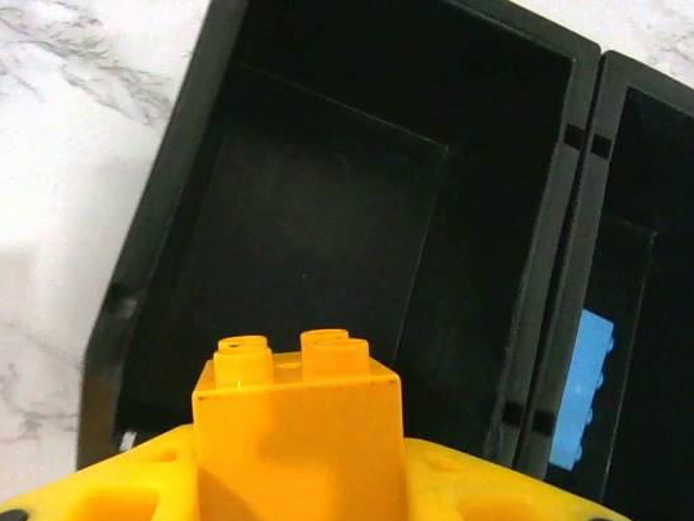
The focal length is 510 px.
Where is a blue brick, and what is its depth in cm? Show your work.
Position in the image: (587, 387)
Edges: (565, 468), (600, 317)
Size in pixels = √((600 - 565)² + (468 - 317)²) = 155 px
True size ≈ 6.3 cm
Distance from the camera = focal length · true size / size in pixels = 510 · 6.3 / 155 = 20.7 cm
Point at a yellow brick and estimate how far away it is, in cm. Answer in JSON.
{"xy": [298, 465], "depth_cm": 7.4}
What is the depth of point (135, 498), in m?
0.069
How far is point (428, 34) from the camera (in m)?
0.166
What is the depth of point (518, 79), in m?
0.174
